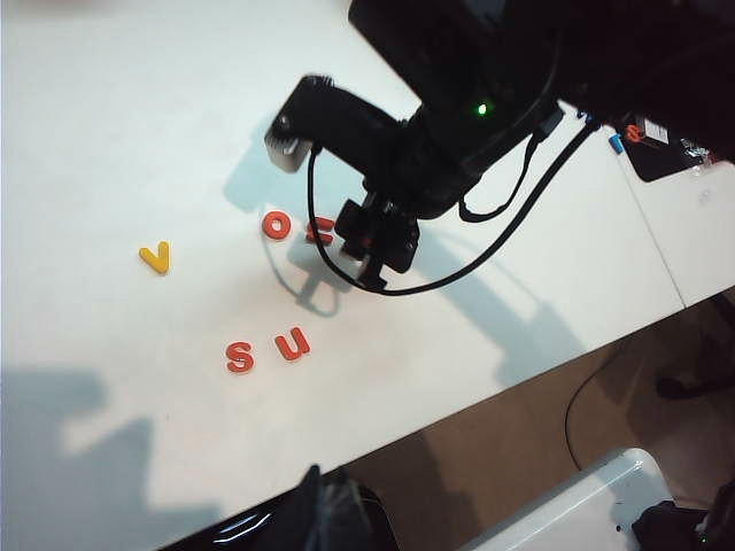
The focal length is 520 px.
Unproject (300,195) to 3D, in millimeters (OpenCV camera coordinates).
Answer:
(-70, -74, 475)

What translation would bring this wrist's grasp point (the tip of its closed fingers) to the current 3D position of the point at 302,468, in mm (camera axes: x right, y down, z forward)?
(-49, 113, 315)

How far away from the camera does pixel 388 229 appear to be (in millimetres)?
352

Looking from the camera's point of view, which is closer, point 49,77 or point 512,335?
point 49,77

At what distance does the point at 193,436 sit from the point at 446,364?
0.734 feet

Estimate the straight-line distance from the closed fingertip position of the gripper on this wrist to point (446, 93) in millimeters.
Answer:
230

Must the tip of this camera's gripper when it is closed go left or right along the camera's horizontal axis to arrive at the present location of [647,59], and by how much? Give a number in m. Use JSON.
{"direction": "right", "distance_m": 0.115}

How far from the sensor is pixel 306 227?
468 millimetres

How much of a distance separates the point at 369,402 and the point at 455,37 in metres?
0.296

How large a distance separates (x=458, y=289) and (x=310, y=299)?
5.89 inches

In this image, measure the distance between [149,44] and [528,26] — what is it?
370 millimetres

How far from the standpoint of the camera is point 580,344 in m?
0.545

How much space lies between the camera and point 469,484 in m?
1.233

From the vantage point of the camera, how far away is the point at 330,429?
425 mm

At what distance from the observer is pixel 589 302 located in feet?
1.860

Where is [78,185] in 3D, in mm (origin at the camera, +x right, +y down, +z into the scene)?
(-232, -71, 407)

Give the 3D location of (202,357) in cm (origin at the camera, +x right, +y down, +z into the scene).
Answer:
(-13.5, 6.3, 40.5)

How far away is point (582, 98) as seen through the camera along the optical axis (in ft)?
0.753

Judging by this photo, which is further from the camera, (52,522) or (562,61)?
(52,522)

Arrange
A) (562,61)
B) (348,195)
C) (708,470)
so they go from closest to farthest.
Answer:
(562,61), (348,195), (708,470)

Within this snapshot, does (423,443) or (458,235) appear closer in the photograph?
(458,235)

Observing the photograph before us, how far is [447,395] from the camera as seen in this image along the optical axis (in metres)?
0.473

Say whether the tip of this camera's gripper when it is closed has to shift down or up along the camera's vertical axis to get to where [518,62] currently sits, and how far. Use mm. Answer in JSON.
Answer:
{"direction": "up", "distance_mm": 135}

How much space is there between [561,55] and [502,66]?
1.17 inches

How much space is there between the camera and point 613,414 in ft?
4.749

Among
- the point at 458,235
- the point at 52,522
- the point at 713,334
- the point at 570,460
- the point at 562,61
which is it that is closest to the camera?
the point at 562,61

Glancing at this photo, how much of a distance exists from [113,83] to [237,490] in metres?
0.346
